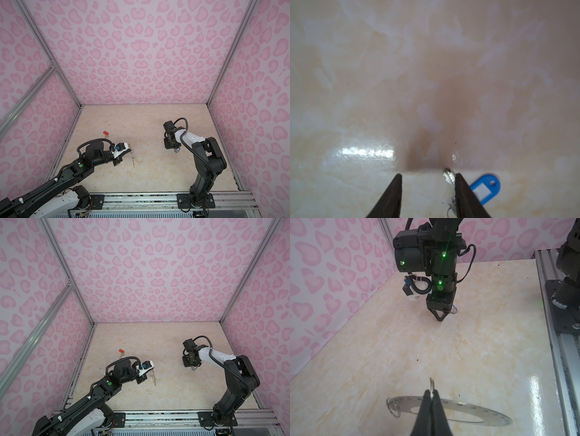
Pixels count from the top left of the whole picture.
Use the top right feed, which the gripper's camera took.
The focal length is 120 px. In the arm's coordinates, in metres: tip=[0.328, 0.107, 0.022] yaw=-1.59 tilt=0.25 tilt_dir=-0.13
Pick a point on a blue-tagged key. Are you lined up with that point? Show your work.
Blue-tagged key: pixel (449, 176)
Going straight down, the gripper lands at: (426, 168)
Offset right in the picture ≈ 0.021 m
Offset up in the picture ≈ -0.009 m
Picture right, in the arm's axes = (cos(yaw), sin(yaw)) = (cos(-1.59), sin(-1.59)) = (-0.019, -1.000)
Picture up, in the arm's axes = (-sin(yaw), cos(yaw)) = (1.000, -0.019)
Move = offset right · picture right + offset up · picture up = 0.021 · (-0.019, -1.000) + (-0.009) · (1.000, -0.019) = (-0.009, -0.021) m
Goal = tip + move = (0.328, 0.107) + (-0.009, -0.021) = (0.319, 0.086) m
Distance to move = √((-0.009)² + (-0.021)²) = 0.023 m
Lined up (within 0.02 m)? 0.023 ≥ 0.02, so no
